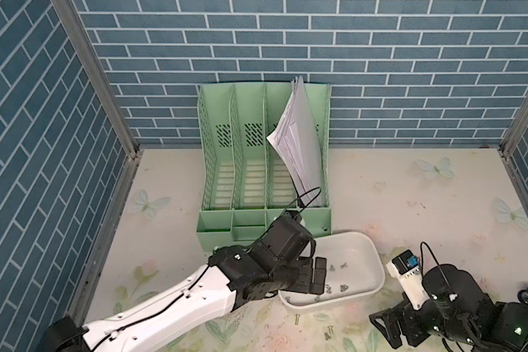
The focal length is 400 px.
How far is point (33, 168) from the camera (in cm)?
81.3
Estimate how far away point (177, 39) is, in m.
0.987
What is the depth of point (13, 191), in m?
0.757
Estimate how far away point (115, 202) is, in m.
1.155
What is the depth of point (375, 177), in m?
1.161
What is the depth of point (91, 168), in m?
1.048
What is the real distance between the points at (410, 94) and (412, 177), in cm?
23.9
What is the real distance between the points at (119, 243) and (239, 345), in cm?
41.8
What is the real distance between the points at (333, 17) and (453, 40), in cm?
31.2
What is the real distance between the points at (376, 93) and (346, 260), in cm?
47.4
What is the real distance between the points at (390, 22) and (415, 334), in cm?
70.2
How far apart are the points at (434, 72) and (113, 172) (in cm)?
96.0
